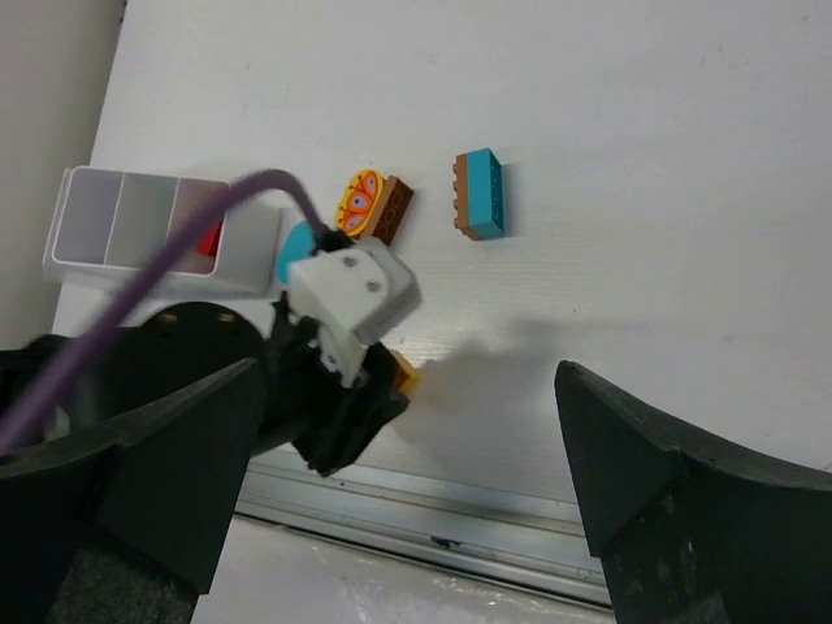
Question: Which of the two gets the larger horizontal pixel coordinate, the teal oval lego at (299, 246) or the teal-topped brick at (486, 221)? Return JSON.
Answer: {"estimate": "the teal-topped brick"}

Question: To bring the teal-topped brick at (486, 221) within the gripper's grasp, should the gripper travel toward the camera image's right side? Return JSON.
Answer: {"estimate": "yes"}

